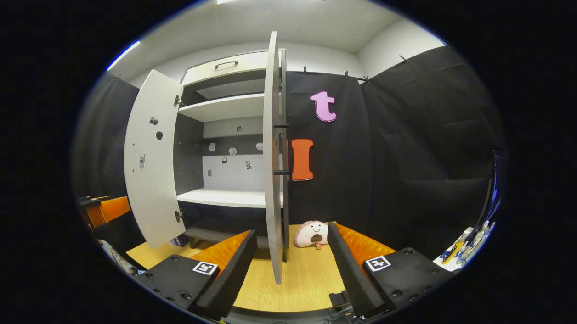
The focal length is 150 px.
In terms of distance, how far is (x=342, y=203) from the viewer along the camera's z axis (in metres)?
1.040

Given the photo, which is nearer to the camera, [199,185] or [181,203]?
[181,203]

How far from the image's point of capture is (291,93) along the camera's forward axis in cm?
106.8

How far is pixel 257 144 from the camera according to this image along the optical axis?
0.833 metres

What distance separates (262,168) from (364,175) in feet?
2.583

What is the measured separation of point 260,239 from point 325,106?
1.117 metres

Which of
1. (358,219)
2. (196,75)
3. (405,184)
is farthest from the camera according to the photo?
(358,219)

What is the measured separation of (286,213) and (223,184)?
493 millimetres

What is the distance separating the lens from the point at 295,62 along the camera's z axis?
3.816 feet

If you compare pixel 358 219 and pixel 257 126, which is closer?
pixel 257 126

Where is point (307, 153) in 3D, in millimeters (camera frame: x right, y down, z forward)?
(137, -66, 1048)

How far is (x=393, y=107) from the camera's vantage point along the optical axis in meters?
0.843

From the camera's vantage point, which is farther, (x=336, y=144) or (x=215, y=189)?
(x=336, y=144)

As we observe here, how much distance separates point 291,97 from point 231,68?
1.999 ft

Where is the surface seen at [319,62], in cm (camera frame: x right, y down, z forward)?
(32.5, -119.7, 118.2)

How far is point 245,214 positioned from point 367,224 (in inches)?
39.31

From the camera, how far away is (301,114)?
1.063 metres

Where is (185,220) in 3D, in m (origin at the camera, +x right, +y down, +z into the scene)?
(-0.533, 0.336, 0.566)

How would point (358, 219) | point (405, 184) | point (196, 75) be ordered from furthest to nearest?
point (358, 219)
point (405, 184)
point (196, 75)

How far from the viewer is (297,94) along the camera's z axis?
42.28 inches

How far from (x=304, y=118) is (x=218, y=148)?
0.656m

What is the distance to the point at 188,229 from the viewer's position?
1.826ft

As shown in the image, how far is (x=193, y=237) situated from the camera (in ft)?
1.665
